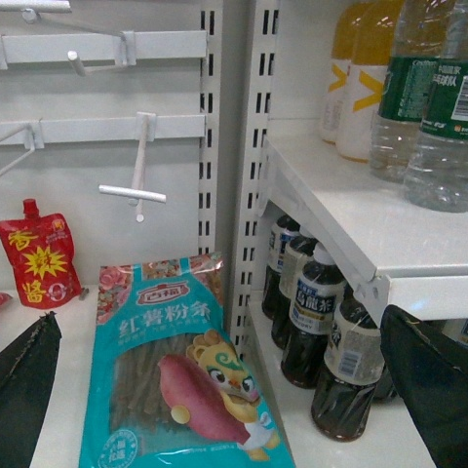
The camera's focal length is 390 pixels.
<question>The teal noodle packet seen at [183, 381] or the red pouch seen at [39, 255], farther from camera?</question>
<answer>the red pouch</answer>
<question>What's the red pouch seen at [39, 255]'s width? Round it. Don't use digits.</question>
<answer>nine centimetres</answer>
